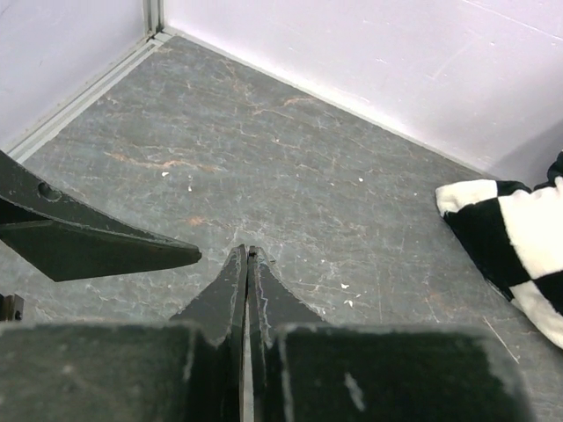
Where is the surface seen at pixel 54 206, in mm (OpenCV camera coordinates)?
(-88, -2, 141)

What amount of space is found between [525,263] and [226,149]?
458 mm

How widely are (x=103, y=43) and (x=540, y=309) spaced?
0.83 m

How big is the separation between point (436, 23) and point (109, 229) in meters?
0.63

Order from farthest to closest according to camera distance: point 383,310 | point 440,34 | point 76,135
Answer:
1. point 440,34
2. point 76,135
3. point 383,310

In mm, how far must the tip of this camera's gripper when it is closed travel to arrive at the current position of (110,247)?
65

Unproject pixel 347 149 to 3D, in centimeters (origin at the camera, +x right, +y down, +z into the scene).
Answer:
(11.8, -11.1, 69.4)

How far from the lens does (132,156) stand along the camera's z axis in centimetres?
57.7

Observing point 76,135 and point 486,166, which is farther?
point 486,166

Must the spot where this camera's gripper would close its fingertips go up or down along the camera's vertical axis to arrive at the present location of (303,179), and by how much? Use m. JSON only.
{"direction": "up", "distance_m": 0.069}

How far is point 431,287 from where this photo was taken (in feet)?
1.88

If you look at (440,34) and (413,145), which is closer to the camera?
(440,34)

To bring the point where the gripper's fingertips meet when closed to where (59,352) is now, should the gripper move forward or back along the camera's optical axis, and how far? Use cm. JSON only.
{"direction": "back", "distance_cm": 11.8}

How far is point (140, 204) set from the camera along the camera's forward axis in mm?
535

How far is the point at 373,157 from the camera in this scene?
0.69 meters

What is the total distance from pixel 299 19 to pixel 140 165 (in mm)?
389

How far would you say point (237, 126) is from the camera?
0.66m

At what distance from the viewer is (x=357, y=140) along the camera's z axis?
2.335 feet

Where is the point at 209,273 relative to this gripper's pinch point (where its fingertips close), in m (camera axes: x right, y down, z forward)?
(-0.083, 0.067, 0.355)

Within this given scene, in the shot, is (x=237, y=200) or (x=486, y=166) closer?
(x=237, y=200)

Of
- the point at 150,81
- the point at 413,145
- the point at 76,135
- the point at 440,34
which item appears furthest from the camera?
the point at 413,145

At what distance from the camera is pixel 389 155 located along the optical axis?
2.323ft

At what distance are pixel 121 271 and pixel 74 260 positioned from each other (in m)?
0.02

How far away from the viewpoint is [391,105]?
2.437 ft

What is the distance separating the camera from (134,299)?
0.46 meters

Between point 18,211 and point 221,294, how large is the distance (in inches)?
3.53

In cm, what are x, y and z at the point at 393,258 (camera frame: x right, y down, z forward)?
(16.8, 7.2, 58.6)
